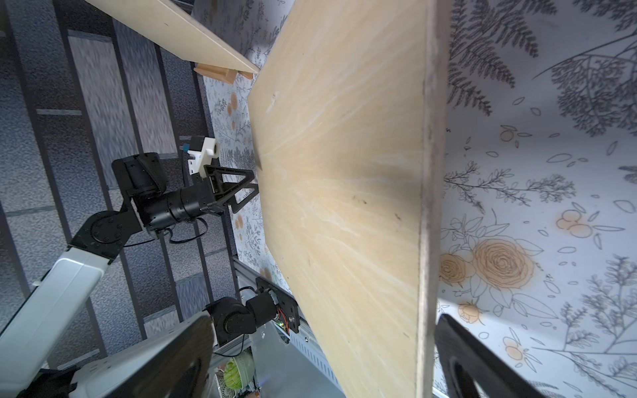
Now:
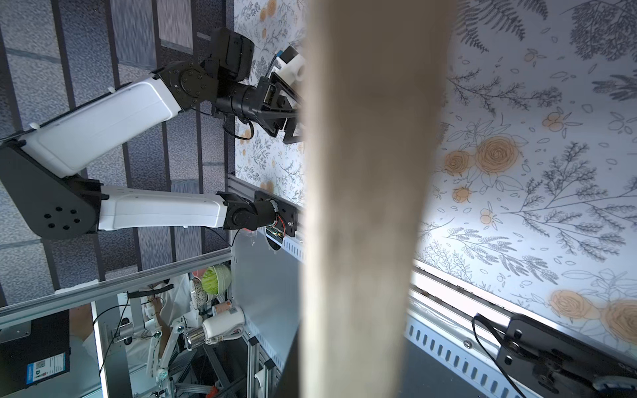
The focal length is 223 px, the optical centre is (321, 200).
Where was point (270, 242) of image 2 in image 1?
[280, 333]
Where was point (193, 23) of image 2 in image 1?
[174, 130]
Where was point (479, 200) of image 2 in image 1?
[496, 323]
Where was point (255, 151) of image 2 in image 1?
[249, 236]
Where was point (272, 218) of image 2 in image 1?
[273, 312]
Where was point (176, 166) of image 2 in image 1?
[178, 267]
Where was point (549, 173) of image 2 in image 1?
[593, 299]
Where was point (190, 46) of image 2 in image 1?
[174, 151]
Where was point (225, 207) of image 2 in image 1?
[212, 323]
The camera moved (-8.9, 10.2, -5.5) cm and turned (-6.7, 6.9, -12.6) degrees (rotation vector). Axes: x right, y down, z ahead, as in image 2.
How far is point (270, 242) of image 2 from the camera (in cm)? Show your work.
In image 1: (280, 333)
Lens distortion: small, but non-square pixels can throw off triangulation
Estimated depth ≈ 62.2 cm
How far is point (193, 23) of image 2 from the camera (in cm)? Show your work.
In image 1: (174, 130)
Lens distortion: small, but non-square pixels can throw off triangulation
Estimated depth ≈ 64.3 cm
